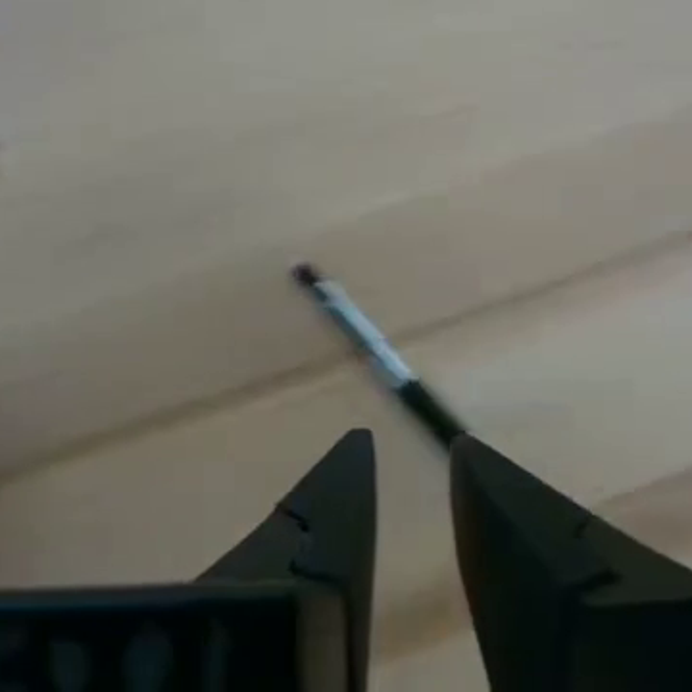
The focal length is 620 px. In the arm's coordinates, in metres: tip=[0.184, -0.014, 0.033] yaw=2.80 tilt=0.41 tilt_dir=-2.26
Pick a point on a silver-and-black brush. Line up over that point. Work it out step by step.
Silver-and-black brush: pixel (366, 341)
Going straight down, the gripper lands at: (382, 437)
Gap right in the image ≈ -0.004 m
Gap up in the image ≈ 0.023 m
Image right, in the arm's axes = (cos(yaw), sin(yaw)) = (cos(2.80), sin(2.80)) = (-0.942, 0.335)
Image up, in the arm's axes = (-sin(yaw), cos(yaw)) = (-0.335, -0.942)
Move = gap right · image right + gap up · image up = -0.004 · (-0.942, 0.335) + 0.023 · (-0.335, -0.942) = (-0.004, -0.023) m
New position = tip + move = (0.184, -0.014) + (-0.004, -0.023) = (0.180, -0.037) m
Distance to move = √((-0.004)² + (-0.023)²) = 0.023 m
Lined up before the move (within 0.02 m)? 0.023 ≥ 0.02, so no
